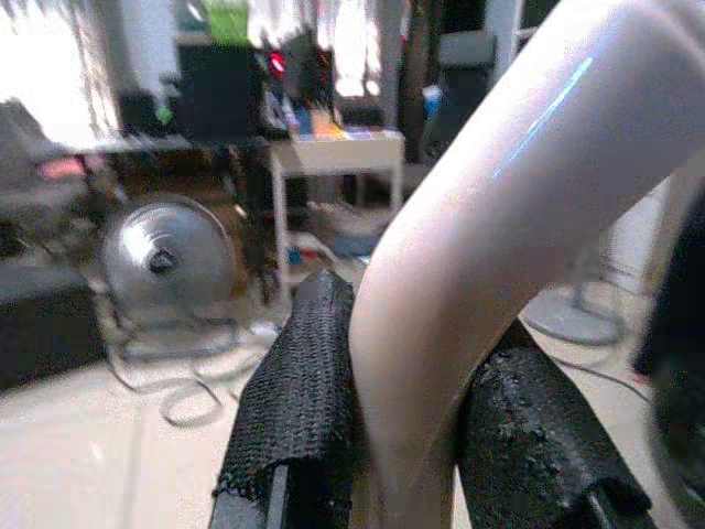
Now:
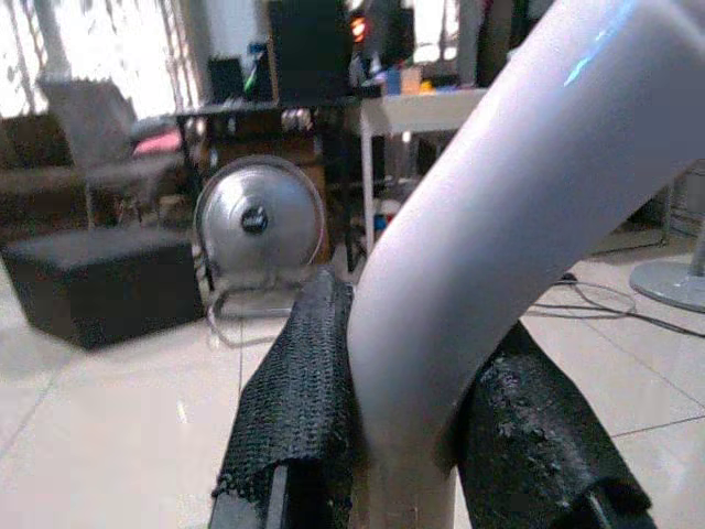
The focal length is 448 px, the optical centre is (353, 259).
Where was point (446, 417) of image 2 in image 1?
on the gripper
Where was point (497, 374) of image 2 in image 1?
on the gripper
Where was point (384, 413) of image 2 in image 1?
moved
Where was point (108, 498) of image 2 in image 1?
out of view
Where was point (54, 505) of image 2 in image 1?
out of view
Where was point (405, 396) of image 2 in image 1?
moved
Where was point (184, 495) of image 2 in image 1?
out of view
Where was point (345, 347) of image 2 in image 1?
on the gripper
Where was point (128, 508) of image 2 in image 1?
out of view
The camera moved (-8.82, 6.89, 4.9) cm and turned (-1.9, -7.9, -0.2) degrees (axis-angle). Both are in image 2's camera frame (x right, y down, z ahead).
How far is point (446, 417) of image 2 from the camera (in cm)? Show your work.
Match in image 1: it moves with the camera, so can't triangulate
Estimated depth ≈ 6.7 cm
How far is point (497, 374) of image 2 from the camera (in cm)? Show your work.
Match in image 1: it moves with the camera, so can't triangulate
Estimated depth ≈ 6.1 cm
